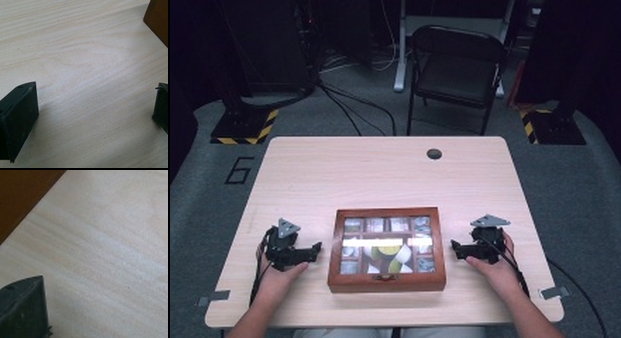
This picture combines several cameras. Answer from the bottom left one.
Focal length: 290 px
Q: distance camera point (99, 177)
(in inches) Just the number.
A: 5.5
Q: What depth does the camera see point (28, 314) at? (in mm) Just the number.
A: 77
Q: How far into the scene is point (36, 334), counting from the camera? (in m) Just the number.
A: 0.081
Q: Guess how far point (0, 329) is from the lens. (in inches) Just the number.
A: 2.6
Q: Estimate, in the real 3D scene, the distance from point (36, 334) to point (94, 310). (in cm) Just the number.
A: 2.9
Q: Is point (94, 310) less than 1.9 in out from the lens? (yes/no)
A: no
